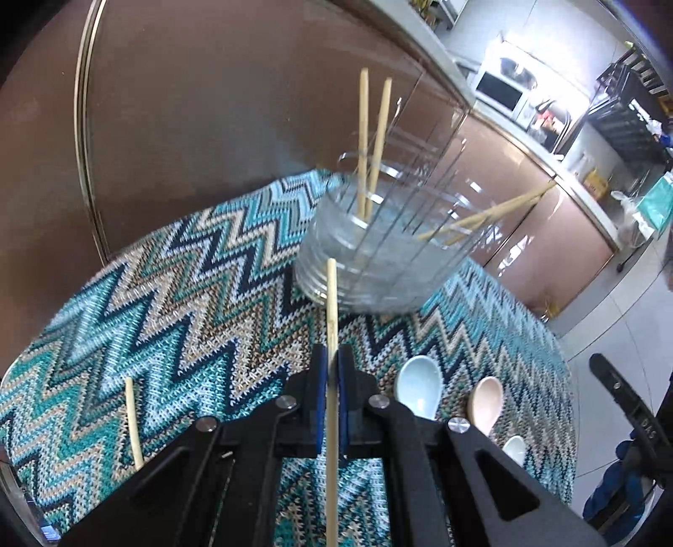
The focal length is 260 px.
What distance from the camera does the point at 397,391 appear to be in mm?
173

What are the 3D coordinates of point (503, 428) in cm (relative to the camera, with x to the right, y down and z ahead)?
(17.9, 15.2, 19.6)

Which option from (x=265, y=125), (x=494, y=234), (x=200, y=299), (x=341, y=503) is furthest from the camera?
(x=494, y=234)

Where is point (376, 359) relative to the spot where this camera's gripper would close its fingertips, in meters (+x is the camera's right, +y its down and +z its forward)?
(0.037, 0.029, 0.077)

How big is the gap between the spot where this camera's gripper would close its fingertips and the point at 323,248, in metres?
0.080

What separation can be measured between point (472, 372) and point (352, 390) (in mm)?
210

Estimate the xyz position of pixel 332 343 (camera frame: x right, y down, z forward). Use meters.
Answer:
(0.000, 0.031, 0.130)

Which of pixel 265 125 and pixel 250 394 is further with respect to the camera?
pixel 265 125

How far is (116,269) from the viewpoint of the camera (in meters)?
0.158

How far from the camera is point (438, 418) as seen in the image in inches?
7.34

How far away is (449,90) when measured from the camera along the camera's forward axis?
53.7cm

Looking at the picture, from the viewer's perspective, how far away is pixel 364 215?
0.506 ft

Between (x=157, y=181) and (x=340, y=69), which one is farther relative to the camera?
(x=340, y=69)

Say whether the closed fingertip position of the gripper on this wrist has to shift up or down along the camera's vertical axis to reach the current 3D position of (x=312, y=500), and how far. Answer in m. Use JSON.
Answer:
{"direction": "down", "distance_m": 0.099}

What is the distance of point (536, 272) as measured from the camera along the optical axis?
2.898ft

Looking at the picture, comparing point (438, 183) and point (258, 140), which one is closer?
point (258, 140)

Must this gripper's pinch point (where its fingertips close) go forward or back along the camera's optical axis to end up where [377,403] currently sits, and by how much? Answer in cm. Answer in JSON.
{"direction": "back", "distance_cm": 5.2}

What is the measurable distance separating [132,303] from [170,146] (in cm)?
15.1

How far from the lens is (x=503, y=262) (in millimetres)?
979

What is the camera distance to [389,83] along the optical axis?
0.490ft

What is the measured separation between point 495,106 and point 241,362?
1710mm

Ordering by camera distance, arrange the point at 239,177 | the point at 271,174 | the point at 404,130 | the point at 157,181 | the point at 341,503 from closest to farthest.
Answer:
the point at 341,503 < the point at 157,181 < the point at 239,177 < the point at 271,174 < the point at 404,130

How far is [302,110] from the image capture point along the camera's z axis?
0.283m

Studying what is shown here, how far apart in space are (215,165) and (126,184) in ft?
0.357

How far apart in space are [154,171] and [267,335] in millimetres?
196

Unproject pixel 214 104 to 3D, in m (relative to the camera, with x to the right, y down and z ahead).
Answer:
(-0.117, -0.177, 0.191)

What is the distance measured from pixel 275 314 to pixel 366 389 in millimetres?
127
